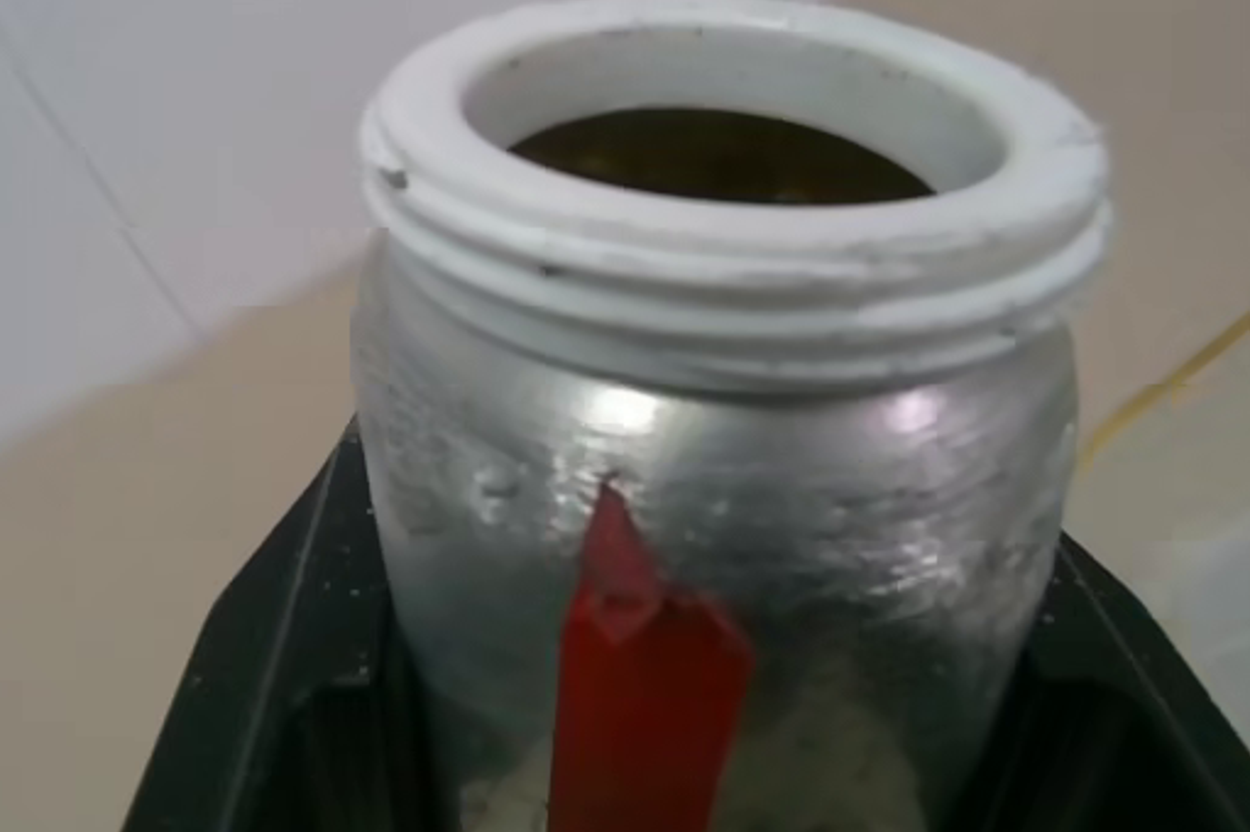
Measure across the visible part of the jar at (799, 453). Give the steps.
True size ≈ 4.3 cm
Endpoints: (365, 444), (1069, 460)
Apparent size = √((1069 − 365)² + (460 − 444)²) = 704 px
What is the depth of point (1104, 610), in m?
0.066
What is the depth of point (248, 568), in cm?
6.7
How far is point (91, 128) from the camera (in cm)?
48.1
